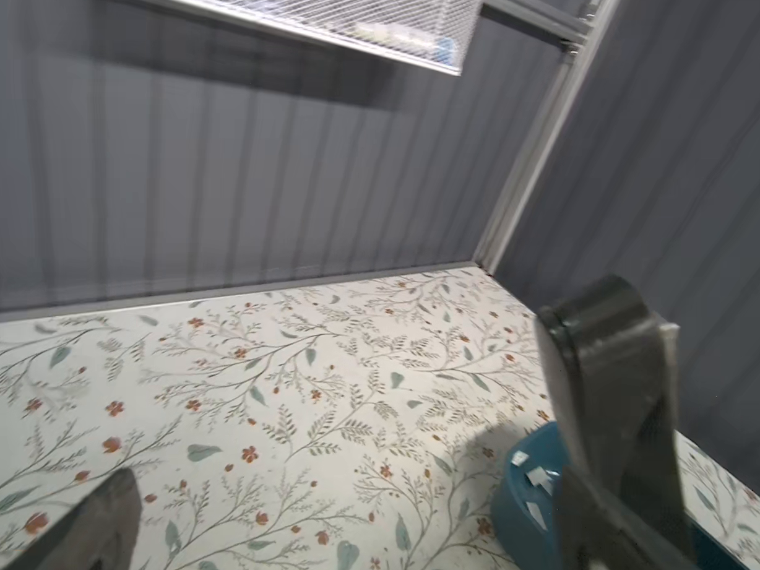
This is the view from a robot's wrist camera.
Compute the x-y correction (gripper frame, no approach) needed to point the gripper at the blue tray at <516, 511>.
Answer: Right: 15.6 centimetres, then down: 27.3 centimetres
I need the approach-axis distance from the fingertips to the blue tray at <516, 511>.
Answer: 17.3 centimetres
